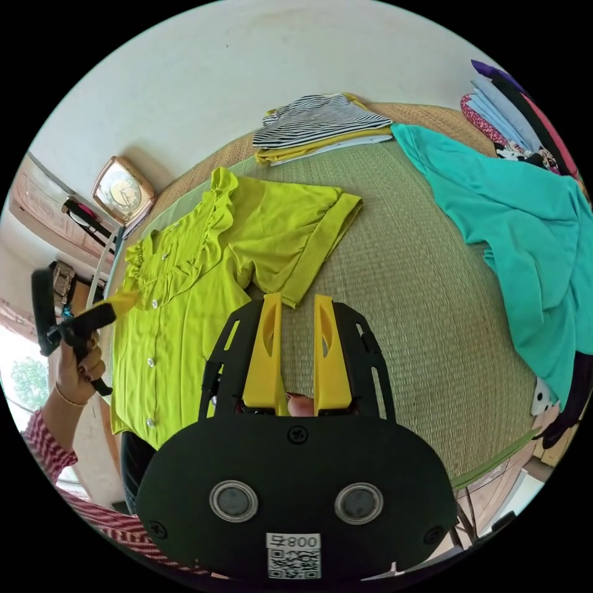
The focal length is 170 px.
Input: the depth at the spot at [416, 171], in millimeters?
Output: 212
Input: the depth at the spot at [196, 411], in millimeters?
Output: 210
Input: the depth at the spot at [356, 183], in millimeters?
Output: 242
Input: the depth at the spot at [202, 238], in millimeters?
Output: 323
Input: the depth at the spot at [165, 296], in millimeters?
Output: 321
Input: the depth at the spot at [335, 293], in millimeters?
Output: 204
